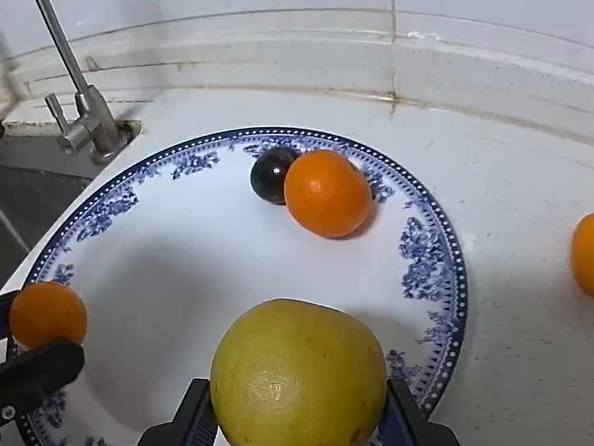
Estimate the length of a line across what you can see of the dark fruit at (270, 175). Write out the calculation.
True size ≈ 2.7 cm
Endpoints: (264, 198), (279, 146)
Apparent size = √((279 − 264)² + (198 − 146)²) = 54 px
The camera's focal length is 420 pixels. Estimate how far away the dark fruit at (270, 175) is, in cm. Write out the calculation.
Distance from the camera = focal length × true size ÷ apparent size = 420 × 2.7 ÷ 54 = 21.0 cm
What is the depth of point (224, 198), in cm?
22.2
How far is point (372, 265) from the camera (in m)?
0.177
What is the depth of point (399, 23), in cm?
23.6
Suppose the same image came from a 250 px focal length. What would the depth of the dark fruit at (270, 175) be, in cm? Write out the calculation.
Distance from the camera = focal length × true size ÷ apparent size = 250 × 2.7 ÷ 54 = 12.5 cm
